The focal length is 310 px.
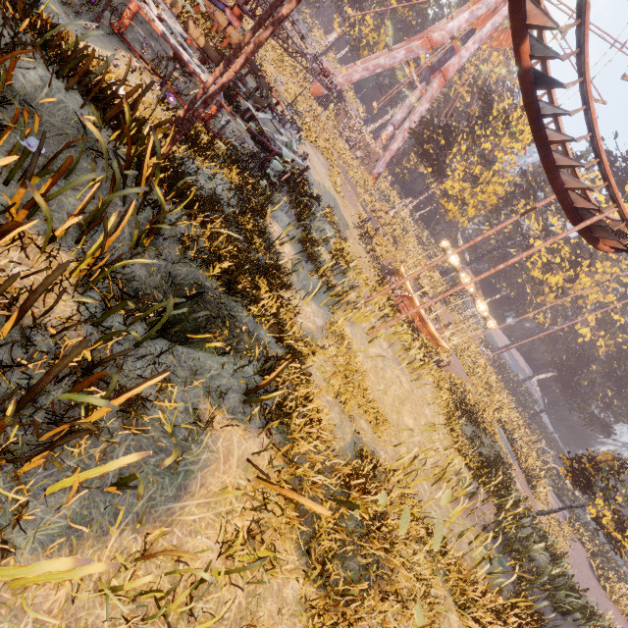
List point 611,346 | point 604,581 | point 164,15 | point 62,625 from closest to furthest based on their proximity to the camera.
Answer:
point 62,625 → point 164,15 → point 604,581 → point 611,346

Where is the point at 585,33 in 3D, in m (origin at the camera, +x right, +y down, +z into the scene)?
(6.31, -6.51, 7.30)

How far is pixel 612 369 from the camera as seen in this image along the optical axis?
49938mm

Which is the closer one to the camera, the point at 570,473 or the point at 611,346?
the point at 570,473

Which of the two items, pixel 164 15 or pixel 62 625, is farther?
pixel 164 15

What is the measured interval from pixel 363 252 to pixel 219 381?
19.5 meters

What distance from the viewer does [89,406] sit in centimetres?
334

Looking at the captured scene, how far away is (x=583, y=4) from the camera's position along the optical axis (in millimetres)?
6781

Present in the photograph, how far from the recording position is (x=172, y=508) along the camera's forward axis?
3.46m

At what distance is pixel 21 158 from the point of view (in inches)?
138

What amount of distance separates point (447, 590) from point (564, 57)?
1273 cm

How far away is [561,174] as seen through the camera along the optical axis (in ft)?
36.6

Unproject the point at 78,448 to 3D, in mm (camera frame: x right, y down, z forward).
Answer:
(-2316, 1324, 3082)

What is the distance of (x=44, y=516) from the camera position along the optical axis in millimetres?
2662

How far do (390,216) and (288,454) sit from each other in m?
44.9

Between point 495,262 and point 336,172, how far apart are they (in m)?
57.0

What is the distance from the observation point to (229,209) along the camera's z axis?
10062 millimetres

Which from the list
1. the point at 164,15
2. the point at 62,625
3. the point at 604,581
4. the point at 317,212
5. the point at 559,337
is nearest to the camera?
the point at 62,625

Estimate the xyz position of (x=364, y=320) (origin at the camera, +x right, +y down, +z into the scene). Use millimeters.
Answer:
(2295, 290, 14258)

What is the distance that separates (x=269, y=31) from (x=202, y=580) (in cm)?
850

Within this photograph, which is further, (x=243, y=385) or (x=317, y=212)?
(x=317, y=212)

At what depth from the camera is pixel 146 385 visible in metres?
2.93

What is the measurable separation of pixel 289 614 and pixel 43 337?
14.6ft
